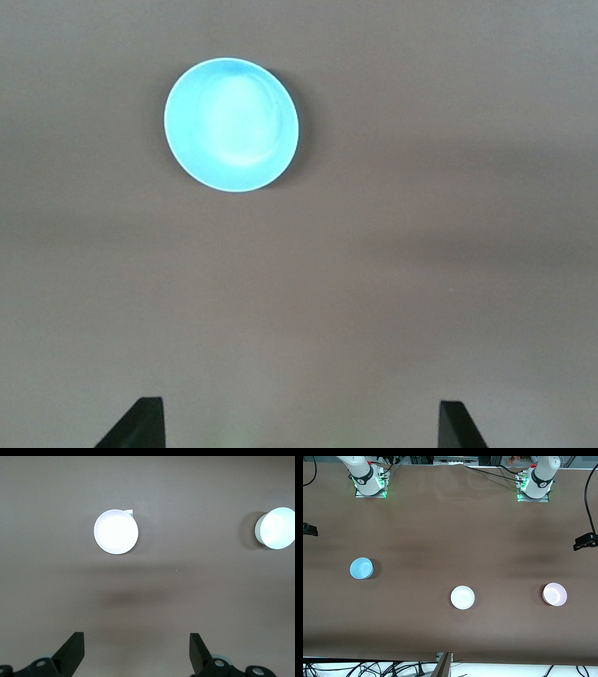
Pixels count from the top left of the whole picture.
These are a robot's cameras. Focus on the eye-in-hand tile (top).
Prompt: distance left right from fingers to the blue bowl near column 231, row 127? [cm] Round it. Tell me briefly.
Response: 9 centimetres to the left, approximately.

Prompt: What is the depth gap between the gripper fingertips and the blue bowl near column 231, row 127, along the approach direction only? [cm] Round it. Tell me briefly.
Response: It's 32 centimetres.

